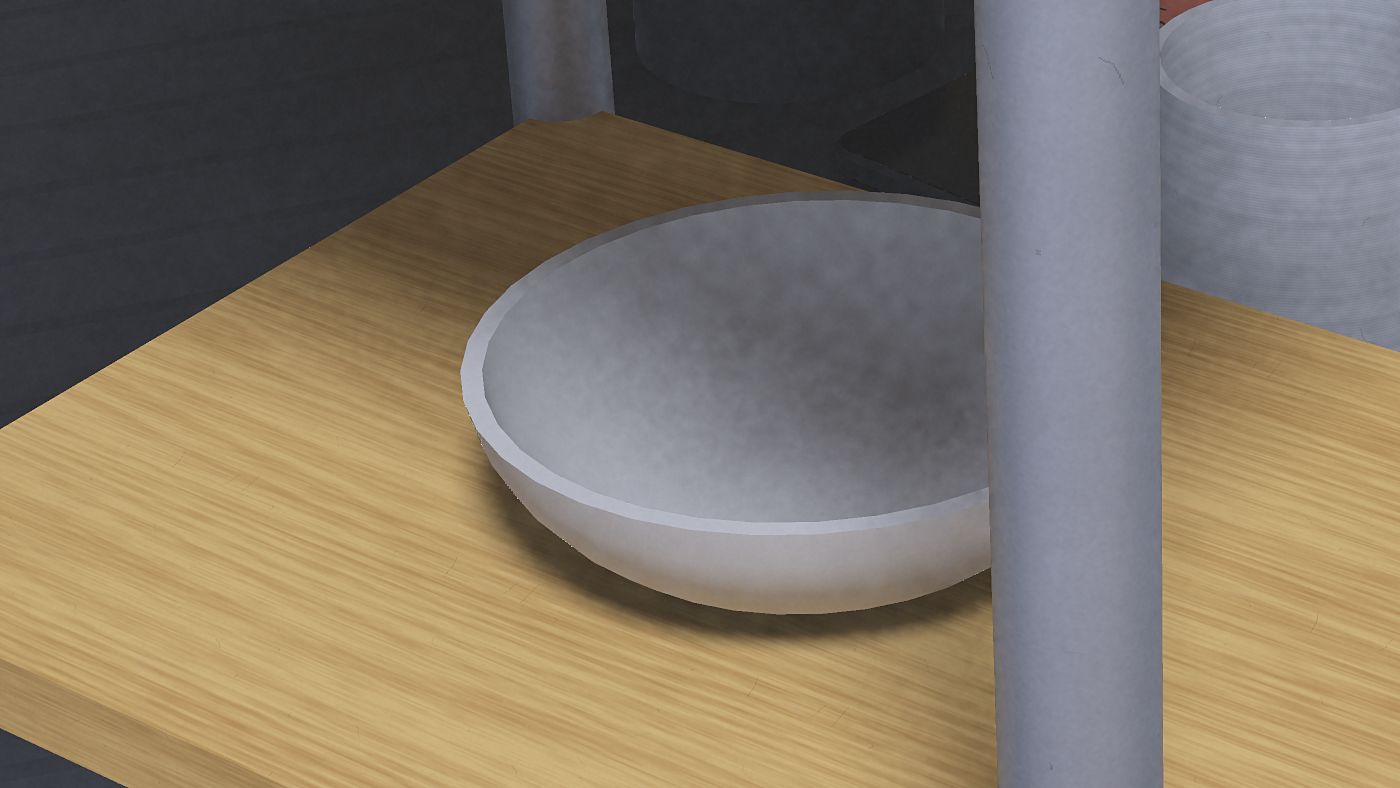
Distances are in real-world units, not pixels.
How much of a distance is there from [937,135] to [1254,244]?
225mm

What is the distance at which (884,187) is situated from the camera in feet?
3.48

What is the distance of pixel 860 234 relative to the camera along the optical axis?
59.9 centimetres

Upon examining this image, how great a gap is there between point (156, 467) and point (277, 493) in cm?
2.1

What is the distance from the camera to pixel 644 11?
1129 millimetres

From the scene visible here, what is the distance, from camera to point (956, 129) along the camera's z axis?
1.08 metres

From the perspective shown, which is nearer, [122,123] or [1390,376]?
[1390,376]

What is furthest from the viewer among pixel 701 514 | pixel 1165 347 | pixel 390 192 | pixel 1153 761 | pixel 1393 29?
pixel 390 192

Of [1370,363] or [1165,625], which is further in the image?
[1370,363]

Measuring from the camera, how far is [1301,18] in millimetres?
901

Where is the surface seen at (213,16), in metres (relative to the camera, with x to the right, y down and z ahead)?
(-0.142, -0.110, 1.187)

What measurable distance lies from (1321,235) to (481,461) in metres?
0.31

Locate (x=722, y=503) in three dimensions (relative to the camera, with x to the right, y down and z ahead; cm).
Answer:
(0.3, 1.5, 57.3)

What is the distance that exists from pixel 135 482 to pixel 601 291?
74 millimetres

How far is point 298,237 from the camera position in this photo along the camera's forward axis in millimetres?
1063

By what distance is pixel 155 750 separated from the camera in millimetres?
543

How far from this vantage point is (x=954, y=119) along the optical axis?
108.1cm

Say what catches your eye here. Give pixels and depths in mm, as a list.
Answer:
- bowl [752, 399]: 595 mm
